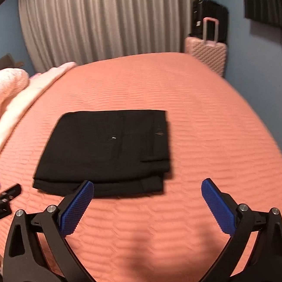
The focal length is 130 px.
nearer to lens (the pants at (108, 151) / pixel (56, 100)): The pants at (108, 151)
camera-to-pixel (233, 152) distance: 27.9 cm
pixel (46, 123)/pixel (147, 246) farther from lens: Pixel (46, 123)
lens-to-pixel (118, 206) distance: 23.5 cm
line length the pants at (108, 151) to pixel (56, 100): 55.1 cm
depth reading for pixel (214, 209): 8.2 cm
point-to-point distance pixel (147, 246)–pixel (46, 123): 56.0 cm
